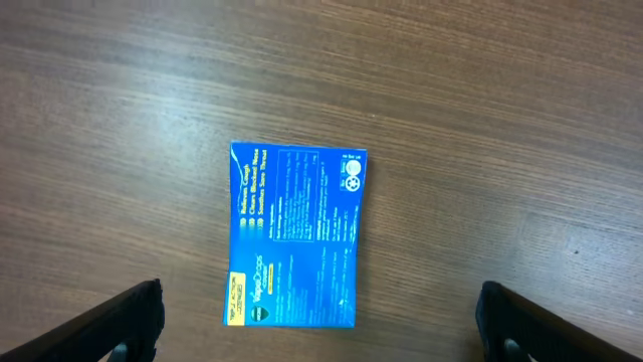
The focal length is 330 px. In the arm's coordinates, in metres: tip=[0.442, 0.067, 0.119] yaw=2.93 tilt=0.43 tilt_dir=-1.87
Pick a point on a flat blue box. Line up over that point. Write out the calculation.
Flat blue box: at (296, 236)
Going straight down, the gripper lands at: (312, 234)
Offset right in the picture ≈ -0.009 m
Offset up in the picture ≈ -0.002 m
Picture right, in the arm's axes = (cos(yaw), sin(yaw)) = (cos(2.93), sin(2.93)) = (-0.978, 0.210)
Picture up, in the arm's axes = (-sin(yaw), cos(yaw)) = (-0.210, -0.978)
Move = offset right × picture right + offset up × picture up = -0.009 × (-0.978, 0.210) + (-0.002) × (-0.210, -0.978) = (0.009, 0.000) m
Target = tip + move = (0.442, 0.067) + (0.009, 0.000) = (0.451, 0.067) m
Distance to move = √(0.009² + 0.000²) = 0.009 m
Lined up to begin with (within 0.02 m)? 0.009 < 0.02, so yes
